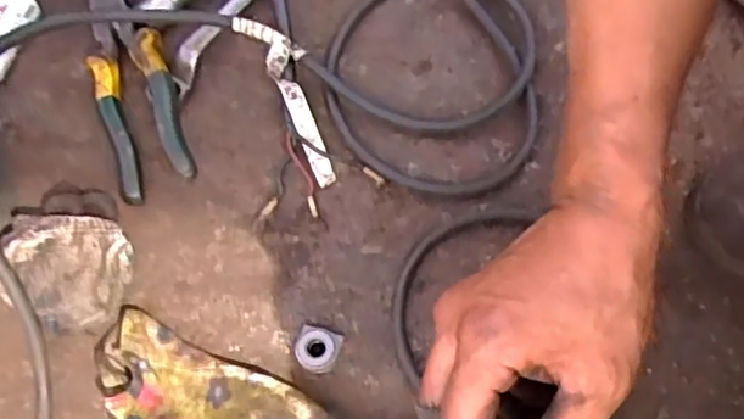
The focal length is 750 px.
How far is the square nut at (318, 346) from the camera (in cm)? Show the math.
Opposite edges: (324, 327), (308, 372)
Physical span ~ 3.1 cm
Apparent span = sqrt((324 - 308)**2 + (372 - 327)**2) = 48 px
Distance from the camera = focal length * physical span / apparent span = 750 * 3.1 / 48 = 48.4 cm
